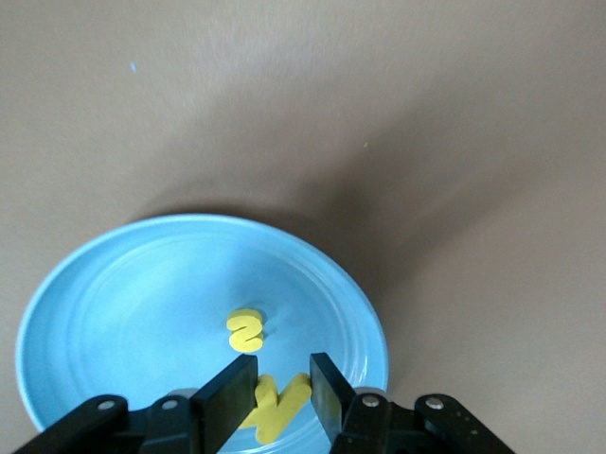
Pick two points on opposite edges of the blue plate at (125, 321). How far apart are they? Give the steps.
Physical size ~ 17.3 cm
Opposite edges: (20, 332), (362, 291)
Size in the image = sqrt((362 - 20)**2 + (332 - 291)**2) = 344 px
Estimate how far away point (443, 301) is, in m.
0.22
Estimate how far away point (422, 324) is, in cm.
22.6
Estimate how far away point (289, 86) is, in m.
0.18
